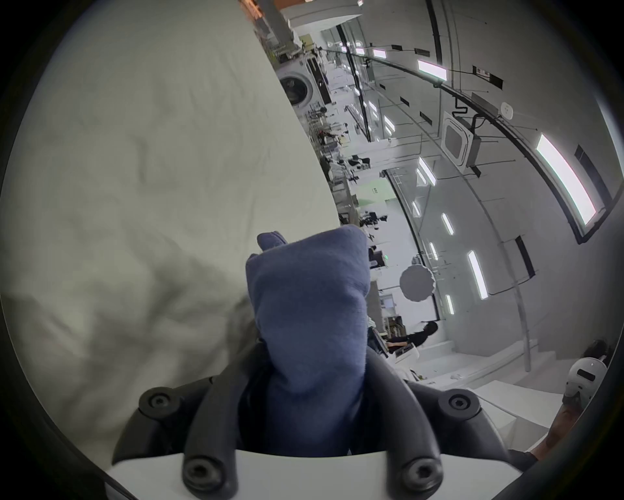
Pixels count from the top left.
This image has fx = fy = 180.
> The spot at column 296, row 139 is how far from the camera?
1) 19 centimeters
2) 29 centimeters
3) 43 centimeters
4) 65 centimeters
4
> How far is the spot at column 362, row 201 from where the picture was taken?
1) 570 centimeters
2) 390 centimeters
1
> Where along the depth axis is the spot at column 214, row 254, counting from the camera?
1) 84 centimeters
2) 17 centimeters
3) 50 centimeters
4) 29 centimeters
2
